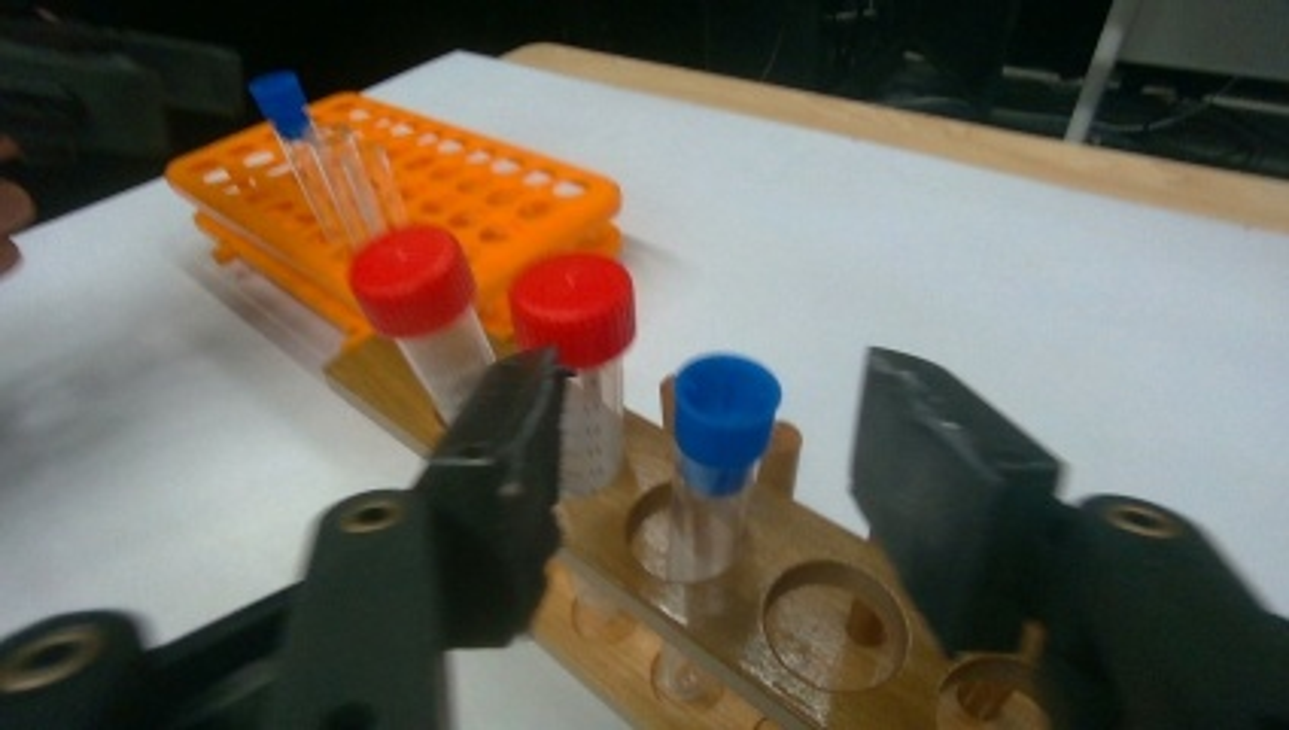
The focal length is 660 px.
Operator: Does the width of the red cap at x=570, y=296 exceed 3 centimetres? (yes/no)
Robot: no
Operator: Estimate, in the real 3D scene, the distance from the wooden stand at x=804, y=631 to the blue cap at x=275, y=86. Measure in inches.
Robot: 9.6 inches
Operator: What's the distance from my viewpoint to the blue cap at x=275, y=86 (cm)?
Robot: 23.3 centimetres
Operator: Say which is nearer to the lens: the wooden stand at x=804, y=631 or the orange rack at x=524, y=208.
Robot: the wooden stand
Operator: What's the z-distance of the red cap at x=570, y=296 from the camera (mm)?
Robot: 105 millimetres
